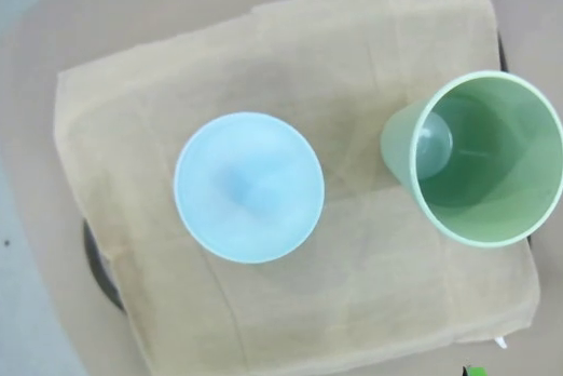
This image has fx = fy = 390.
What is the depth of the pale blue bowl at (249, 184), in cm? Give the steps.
Actual size ≈ 11.7 cm
Edges: (249, 112), (249, 263)
Apparent size = 263 − 112 = 151 px
Distance from the camera = focal length × actual size / apparent size = 390 × 11.7 / 151 = 30.2 cm
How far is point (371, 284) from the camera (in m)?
0.369
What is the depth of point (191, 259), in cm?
34.0
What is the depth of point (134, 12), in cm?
26.9
